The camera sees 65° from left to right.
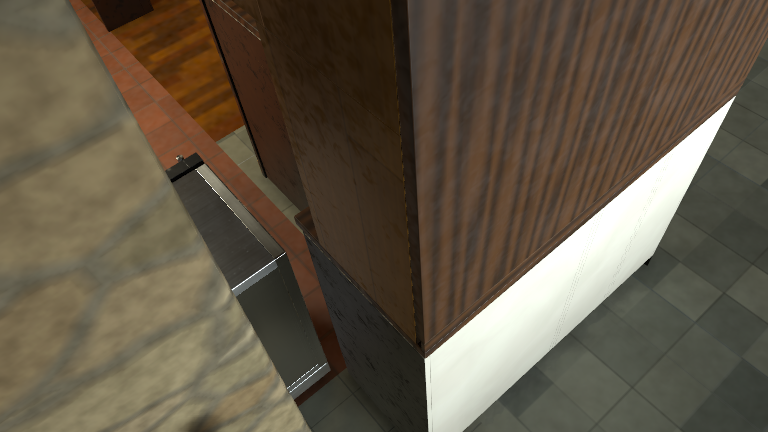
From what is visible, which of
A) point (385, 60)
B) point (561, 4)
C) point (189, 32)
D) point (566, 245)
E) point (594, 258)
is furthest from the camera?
point (189, 32)

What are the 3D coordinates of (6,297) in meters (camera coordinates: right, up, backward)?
(-0.401, -0.087, -0.643)

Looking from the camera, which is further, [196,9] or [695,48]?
[196,9]

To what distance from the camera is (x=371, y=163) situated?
954 millimetres

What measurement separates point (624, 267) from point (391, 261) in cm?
141.0

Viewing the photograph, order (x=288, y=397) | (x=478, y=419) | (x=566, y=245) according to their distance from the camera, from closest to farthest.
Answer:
1. (x=288, y=397)
2. (x=566, y=245)
3. (x=478, y=419)

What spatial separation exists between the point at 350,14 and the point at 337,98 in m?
0.193

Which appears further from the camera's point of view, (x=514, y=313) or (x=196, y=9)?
(x=196, y=9)

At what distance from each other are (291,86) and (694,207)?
229.2 centimetres

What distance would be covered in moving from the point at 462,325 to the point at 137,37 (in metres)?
3.253

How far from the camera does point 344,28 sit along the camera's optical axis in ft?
2.520

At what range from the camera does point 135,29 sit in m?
3.842

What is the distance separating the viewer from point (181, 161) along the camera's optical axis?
191.7 cm

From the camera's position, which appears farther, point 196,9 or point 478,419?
point 196,9

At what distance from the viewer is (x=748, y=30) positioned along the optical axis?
1466 mm

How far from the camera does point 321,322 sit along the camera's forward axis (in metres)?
2.518

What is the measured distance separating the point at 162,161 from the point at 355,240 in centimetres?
218.8

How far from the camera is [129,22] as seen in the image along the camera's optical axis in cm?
389.2

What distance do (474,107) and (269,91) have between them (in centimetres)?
150.3

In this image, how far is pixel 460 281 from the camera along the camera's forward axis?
1.214m

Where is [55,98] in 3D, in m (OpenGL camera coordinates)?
(-0.297, 0.106, -0.547)

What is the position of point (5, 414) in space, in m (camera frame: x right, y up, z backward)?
(-0.467, -0.245, -0.746)

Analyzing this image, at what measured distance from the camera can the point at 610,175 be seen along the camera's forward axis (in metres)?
1.442
